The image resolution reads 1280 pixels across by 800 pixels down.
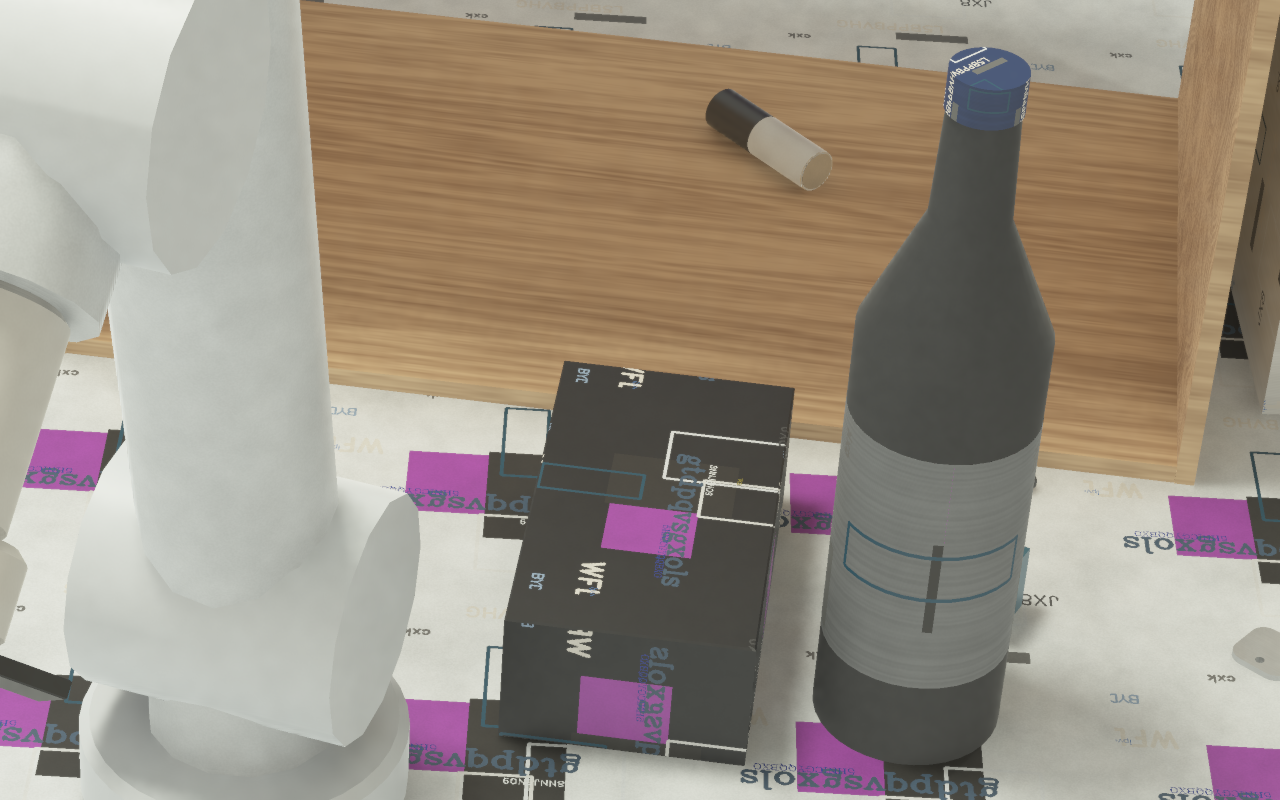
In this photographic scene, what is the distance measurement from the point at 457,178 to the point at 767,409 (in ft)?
0.942

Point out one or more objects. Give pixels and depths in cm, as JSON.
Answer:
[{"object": "box", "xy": [647, 564], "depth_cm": 156.1}]

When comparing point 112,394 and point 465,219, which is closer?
point 112,394

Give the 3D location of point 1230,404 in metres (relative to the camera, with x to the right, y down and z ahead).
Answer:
(0.268, 0.002, 1.779)

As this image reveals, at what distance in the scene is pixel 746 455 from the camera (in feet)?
5.328

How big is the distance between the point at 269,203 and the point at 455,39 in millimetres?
696

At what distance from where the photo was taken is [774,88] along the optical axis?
1.960 metres

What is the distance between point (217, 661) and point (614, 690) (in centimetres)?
18.1

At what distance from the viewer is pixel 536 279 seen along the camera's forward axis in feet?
5.940

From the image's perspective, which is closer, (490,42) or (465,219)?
(465,219)

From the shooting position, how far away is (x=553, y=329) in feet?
5.836

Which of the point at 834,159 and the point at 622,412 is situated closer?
the point at 622,412

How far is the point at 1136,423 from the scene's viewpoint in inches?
68.82

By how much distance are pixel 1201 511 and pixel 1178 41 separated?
0.405 metres

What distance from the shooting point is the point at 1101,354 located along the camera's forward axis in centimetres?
179.0

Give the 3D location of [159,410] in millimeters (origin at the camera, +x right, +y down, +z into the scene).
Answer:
(-166, 4, 1359)

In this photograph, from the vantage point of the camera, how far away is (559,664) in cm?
153.8

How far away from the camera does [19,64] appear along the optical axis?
1.137 metres
